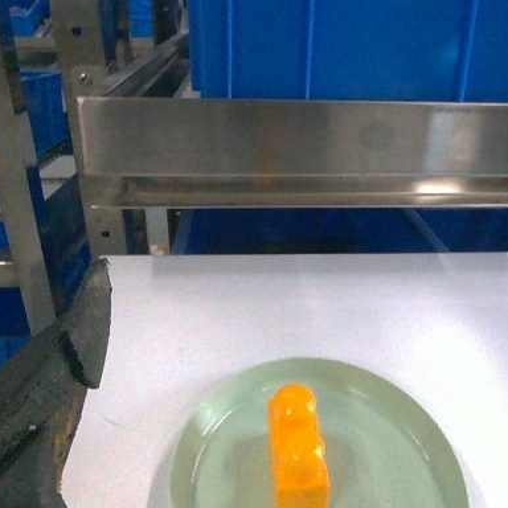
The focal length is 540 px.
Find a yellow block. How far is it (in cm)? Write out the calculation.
Location: (299, 468)
Opposite edges: (272, 449), (323, 444)
Size in the image = sqrt((323 - 272)**2 + (449 - 444)**2) = 51 px
True size ~ 3.0 cm
Depth = focal length * true size / size in the image = 540 * 3.0 / 51 = 31.8 cm
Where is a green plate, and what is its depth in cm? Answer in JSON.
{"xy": [390, 458], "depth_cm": 36.0}
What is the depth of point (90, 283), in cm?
9.5
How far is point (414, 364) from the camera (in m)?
0.439
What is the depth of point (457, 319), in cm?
49.0
